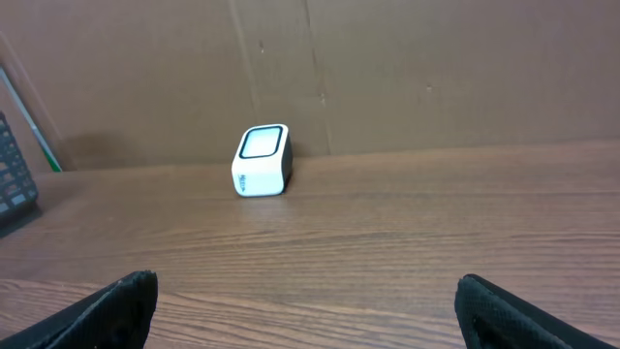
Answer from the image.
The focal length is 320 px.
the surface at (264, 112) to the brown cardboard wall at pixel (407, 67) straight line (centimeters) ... 28.8
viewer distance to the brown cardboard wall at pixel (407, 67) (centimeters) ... 53.3
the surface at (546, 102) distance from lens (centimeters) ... 49.9
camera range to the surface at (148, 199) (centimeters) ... 61.2
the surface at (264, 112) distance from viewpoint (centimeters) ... 65.0
